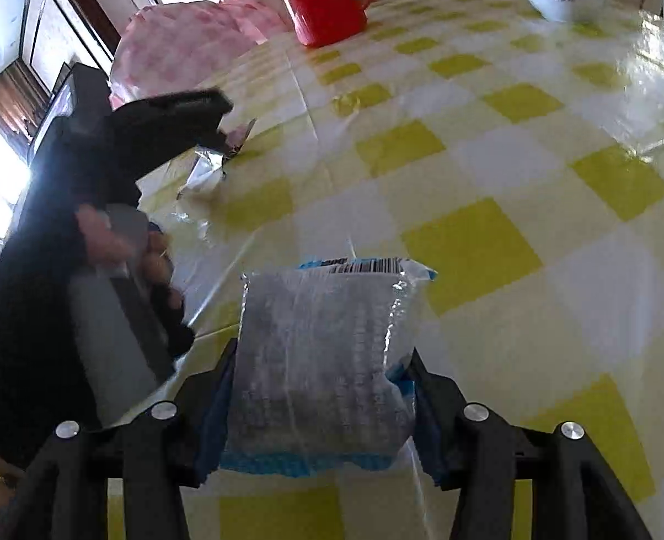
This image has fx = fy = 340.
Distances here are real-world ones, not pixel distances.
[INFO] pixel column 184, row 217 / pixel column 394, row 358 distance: 25.7 cm
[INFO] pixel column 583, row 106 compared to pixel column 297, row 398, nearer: pixel column 297, row 398
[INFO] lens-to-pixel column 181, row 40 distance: 93.2 cm
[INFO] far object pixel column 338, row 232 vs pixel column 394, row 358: pixel column 338, row 232
